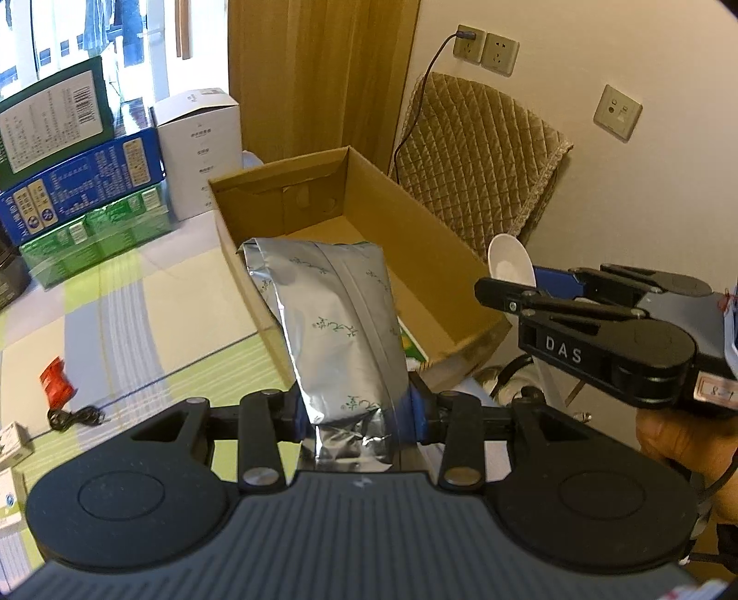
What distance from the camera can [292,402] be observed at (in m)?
0.10

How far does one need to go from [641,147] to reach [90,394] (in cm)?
96.3

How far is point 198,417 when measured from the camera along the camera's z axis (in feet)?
0.26

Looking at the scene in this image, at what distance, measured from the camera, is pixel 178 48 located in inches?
28.35

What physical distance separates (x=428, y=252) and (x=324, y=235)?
190mm

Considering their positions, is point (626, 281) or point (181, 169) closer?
point (626, 281)

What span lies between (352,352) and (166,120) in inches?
19.10

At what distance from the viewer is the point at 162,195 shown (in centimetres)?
44.9

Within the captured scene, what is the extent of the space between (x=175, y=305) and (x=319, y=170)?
0.28 m

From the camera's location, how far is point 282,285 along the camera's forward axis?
119mm

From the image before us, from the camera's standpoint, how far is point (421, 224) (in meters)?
0.40

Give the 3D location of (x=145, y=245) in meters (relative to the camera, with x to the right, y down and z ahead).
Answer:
(-0.353, -0.080, 0.480)

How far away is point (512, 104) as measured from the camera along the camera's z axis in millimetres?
593

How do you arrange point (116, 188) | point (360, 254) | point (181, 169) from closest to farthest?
point (360, 254)
point (116, 188)
point (181, 169)

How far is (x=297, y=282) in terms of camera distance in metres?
0.12

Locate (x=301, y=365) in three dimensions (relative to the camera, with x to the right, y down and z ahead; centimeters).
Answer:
(-1.9, 2.2, 10.6)

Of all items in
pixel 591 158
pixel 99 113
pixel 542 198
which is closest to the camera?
pixel 99 113

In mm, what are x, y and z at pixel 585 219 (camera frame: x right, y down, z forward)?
(483, -162, 622)

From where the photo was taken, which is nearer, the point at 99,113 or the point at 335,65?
the point at 99,113

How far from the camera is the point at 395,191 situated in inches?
16.49

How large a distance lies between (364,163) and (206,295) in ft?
0.92

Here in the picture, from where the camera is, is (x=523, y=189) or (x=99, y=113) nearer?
(x=99, y=113)

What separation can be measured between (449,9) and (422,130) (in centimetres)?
34.5
